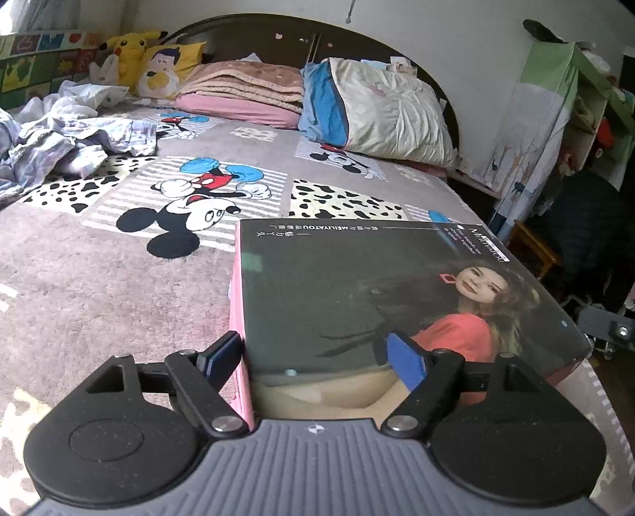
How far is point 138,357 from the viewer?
0.219 m

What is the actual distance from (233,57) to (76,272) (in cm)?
146.0

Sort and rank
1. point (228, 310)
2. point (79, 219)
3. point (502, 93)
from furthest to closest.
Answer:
point (502, 93) > point (79, 219) > point (228, 310)

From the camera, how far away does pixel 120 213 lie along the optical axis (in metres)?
0.380

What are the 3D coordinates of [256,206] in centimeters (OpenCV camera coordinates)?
(-10.3, -8.7, 49.5)

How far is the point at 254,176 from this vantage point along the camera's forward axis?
60.2 cm

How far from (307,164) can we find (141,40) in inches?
54.55

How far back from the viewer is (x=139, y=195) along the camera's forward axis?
1.421 feet

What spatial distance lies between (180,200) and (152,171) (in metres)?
0.149

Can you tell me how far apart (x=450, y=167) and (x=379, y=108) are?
16.19 inches

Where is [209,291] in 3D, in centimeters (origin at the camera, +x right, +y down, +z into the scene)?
(-11.8, 3.6, 30.9)

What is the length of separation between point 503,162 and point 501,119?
1.094 feet

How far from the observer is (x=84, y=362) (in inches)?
7.56

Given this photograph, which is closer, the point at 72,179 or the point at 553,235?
the point at 72,179

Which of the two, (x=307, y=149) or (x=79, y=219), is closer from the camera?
(x=79, y=219)

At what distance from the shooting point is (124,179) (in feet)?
1.523

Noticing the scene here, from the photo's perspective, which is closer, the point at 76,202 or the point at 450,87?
the point at 76,202

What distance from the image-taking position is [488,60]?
133.5cm

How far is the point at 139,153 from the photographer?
57.4 centimetres

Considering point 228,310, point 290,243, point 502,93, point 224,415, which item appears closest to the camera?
point 224,415

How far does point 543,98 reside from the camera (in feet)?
3.846

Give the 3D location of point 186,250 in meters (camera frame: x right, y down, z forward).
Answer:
(-0.166, -0.010, 0.353)

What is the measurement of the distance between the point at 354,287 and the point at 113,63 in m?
1.689
